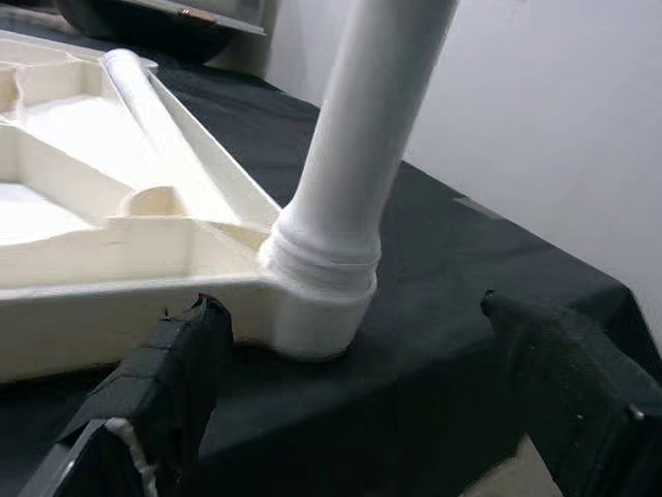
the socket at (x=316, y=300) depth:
7.8 inches
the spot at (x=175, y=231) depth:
7.7 inches
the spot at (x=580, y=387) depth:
2.8 inches
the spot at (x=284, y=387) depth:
7.6 inches
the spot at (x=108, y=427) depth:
2.3 inches
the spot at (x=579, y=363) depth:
2.8 inches
